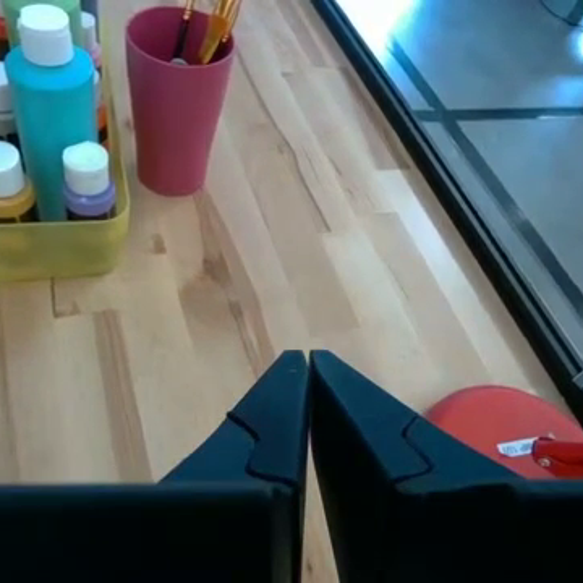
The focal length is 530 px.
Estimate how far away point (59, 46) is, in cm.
28.8
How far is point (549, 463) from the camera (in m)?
0.308
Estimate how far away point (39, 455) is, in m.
0.312
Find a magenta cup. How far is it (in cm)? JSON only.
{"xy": [178, 91], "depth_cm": 36.0}
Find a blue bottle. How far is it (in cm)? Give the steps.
Pixel: (49, 65)
Opposite edges: (17, 118), (95, 103)
Span in the image = sqrt((95 - 17)**2 + (118 - 103)**2) = 79 px
Real span ~ 4.6 cm
Depth = focal length * real span / span in the image = 530 * 4.6 / 79 = 30.9 cm
